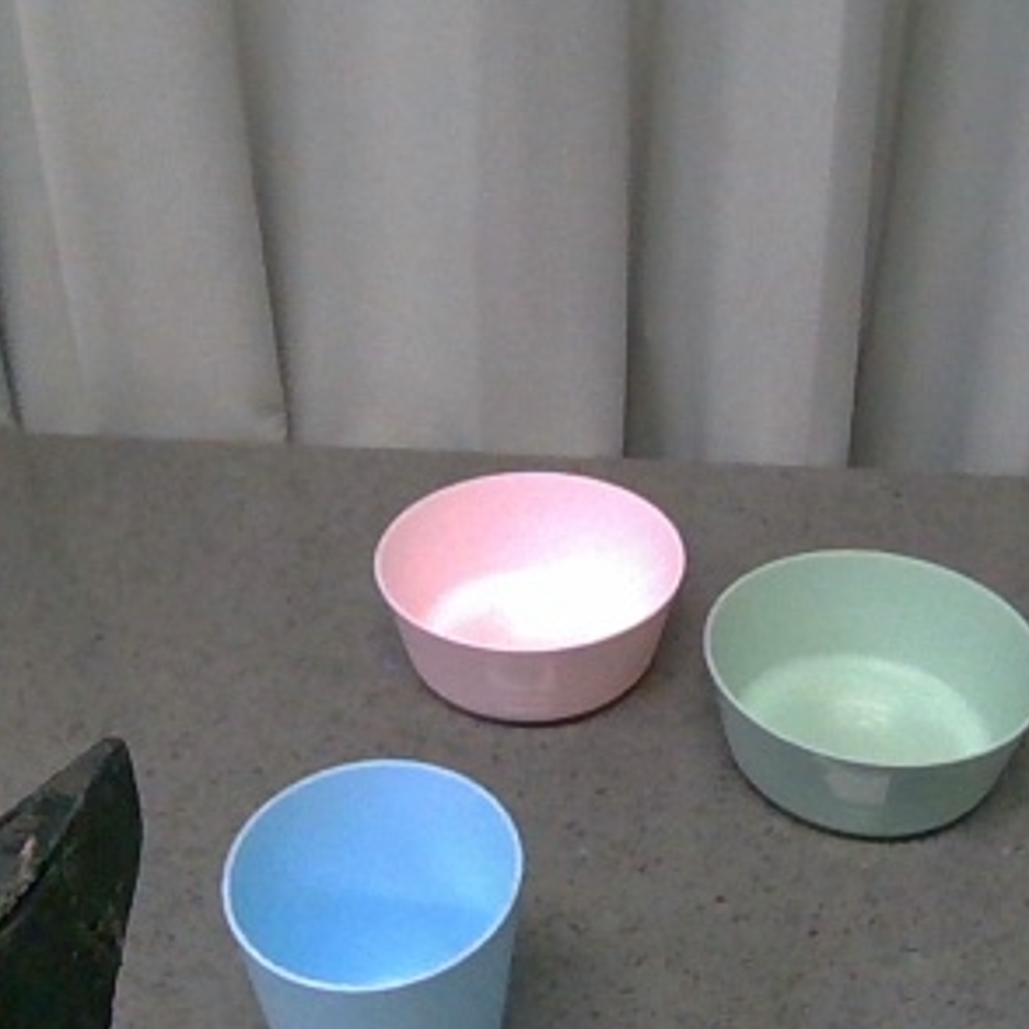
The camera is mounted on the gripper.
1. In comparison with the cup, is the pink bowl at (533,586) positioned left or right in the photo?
right
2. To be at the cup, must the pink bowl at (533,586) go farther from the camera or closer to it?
closer
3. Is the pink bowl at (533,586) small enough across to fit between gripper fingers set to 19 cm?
Yes
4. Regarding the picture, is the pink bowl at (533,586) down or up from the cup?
up
